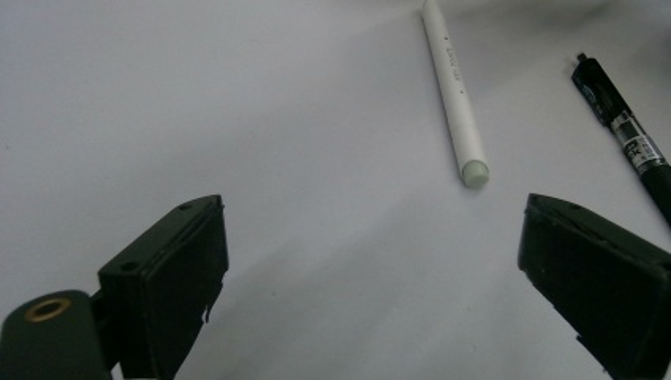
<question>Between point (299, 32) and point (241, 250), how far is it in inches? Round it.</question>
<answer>6 in</answer>
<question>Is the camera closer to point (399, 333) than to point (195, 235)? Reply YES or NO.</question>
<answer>NO</answer>
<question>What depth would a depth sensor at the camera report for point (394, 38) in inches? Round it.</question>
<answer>9 in</answer>
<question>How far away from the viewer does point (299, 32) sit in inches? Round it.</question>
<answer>8 in</answer>
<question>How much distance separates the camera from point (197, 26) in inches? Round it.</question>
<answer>8 in</answer>
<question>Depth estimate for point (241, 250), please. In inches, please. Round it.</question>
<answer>5 in</answer>
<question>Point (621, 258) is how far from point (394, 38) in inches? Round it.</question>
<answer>7 in</answer>
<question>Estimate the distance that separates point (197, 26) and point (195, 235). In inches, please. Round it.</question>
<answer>7 in</answer>
